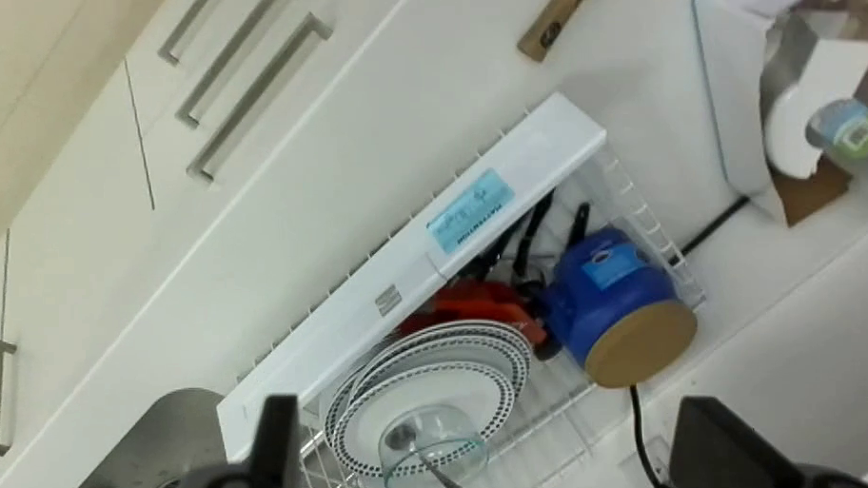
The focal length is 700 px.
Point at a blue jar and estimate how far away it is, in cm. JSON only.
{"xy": [609, 289], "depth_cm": 87.5}
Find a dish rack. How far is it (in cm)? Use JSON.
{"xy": [529, 449], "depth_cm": 110.7}
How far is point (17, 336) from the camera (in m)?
1.099
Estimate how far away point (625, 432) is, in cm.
104.1
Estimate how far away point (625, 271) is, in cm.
88.2
